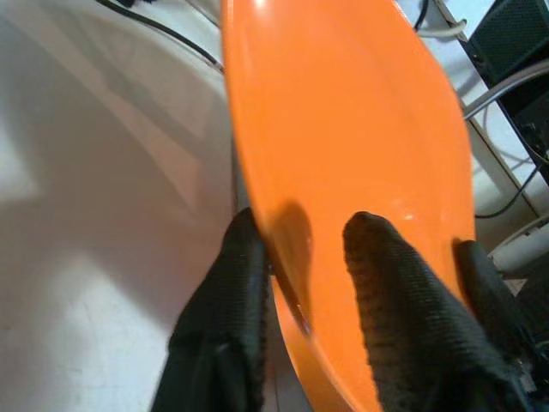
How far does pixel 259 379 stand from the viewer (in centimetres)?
6.2

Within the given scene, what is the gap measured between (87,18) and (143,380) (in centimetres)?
27.7

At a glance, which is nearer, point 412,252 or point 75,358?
point 412,252

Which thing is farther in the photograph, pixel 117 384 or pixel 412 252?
pixel 117 384

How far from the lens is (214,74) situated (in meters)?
0.40

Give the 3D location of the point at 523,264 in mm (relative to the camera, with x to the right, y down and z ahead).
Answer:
(435, 93, 602)

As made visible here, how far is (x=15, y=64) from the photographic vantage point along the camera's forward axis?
196mm

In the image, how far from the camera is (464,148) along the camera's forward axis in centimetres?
23.9

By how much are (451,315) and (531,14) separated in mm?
695

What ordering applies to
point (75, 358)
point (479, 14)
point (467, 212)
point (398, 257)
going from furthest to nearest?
point (479, 14)
point (467, 212)
point (75, 358)
point (398, 257)

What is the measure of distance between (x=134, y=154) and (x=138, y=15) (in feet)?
0.62

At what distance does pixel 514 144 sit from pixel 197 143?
0.53m

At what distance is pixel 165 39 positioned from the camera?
1.157 ft

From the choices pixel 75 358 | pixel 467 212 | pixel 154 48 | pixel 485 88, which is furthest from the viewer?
pixel 485 88

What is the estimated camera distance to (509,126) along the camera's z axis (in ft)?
1.75

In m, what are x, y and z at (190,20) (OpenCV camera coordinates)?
(-0.100, -0.223, 0.399)

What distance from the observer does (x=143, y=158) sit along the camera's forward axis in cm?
23.0

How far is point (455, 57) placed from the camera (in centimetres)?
46.3

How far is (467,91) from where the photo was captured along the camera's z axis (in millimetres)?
497

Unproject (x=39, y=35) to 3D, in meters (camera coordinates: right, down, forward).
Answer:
(-0.155, -0.116, 0.225)

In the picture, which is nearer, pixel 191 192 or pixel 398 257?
pixel 398 257

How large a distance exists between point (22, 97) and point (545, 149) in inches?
29.94

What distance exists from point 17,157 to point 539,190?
757 mm
